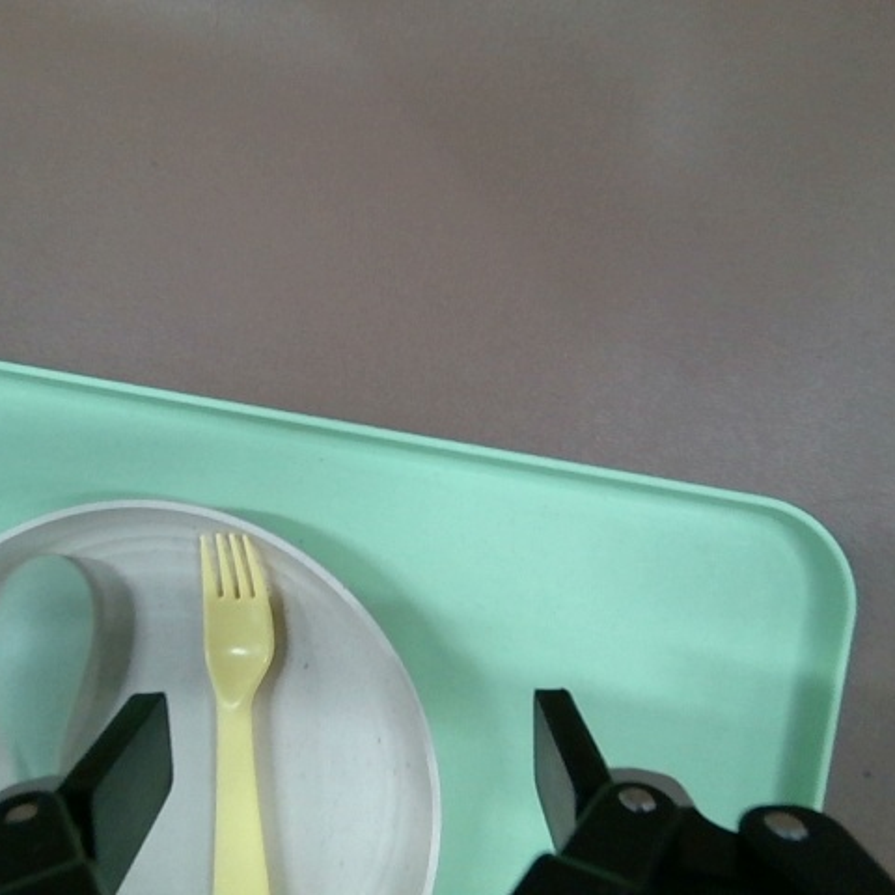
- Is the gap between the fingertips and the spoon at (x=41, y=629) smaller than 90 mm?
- Nope
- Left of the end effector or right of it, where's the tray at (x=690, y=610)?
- Right
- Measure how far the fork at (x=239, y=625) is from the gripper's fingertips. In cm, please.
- 8.8 cm
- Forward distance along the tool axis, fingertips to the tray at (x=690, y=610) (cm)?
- 8.3 cm
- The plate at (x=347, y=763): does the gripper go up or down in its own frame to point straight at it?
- Down
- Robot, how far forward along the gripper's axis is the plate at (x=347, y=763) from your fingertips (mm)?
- 85 mm
